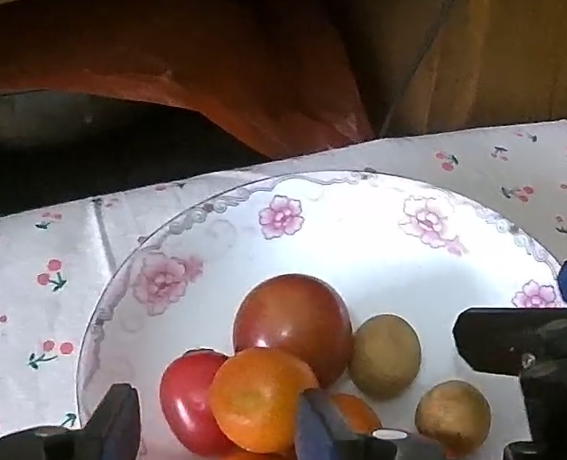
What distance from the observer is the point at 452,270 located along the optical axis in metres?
0.263

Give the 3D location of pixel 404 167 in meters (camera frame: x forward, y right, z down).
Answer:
(0.330, 0.063, -0.032)

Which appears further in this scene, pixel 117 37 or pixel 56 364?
pixel 117 37

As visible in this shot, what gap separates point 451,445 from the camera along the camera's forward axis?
19.8cm

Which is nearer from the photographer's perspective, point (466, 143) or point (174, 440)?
point (174, 440)

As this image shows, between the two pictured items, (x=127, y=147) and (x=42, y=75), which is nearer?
(x=42, y=75)

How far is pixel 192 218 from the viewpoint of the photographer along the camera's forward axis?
25.8 centimetres

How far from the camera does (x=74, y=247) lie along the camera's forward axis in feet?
0.950

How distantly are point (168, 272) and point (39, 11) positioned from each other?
0.649 ft

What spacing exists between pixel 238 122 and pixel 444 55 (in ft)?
0.449

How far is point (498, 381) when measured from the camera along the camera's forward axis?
0.756 feet

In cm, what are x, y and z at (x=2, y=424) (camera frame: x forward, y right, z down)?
(22.2, -10.6, 7.5)

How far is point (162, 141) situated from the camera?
0.390 meters

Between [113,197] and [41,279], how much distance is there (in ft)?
0.201

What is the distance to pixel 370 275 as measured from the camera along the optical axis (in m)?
0.268

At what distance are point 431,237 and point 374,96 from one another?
0.251 m

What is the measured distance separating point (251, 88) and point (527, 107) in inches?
6.86

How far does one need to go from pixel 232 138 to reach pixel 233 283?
144 mm

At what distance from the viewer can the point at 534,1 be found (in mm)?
337

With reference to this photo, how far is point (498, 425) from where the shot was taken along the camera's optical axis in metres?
0.217

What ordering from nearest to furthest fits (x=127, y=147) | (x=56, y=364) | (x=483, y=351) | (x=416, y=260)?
(x=483, y=351), (x=56, y=364), (x=416, y=260), (x=127, y=147)

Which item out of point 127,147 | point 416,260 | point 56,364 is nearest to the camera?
point 56,364

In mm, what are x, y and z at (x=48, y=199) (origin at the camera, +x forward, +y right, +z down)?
(362, -138, -19)
